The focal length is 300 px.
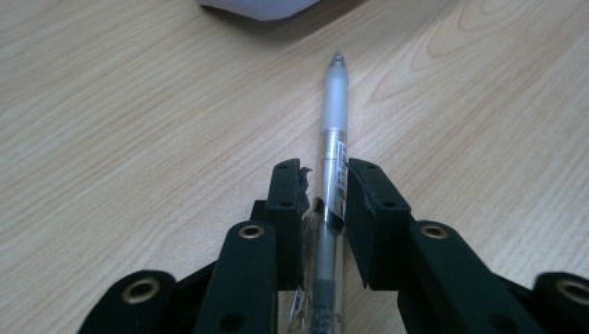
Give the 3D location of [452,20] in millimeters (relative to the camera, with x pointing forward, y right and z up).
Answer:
(173, 91, 85)

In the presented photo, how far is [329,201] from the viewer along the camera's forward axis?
0.097 metres

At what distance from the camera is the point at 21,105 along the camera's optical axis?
15.9cm

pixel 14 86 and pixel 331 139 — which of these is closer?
pixel 331 139

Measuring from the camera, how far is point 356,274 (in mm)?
89

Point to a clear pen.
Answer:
[332,125]

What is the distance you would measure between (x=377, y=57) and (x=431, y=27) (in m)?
0.042

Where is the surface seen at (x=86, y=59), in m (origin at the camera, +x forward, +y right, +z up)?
(0.177, -0.123, 0.064)

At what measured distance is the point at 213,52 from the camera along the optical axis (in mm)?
172

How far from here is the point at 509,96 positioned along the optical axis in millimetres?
140

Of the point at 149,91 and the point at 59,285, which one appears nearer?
the point at 59,285

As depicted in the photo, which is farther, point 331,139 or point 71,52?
point 71,52

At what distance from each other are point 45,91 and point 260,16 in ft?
0.409

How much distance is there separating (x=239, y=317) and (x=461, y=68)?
0.157 meters

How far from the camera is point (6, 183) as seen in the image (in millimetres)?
133

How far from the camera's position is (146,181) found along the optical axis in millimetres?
129

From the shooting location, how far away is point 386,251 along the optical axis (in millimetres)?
74

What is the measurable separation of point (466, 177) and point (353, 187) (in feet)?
0.192
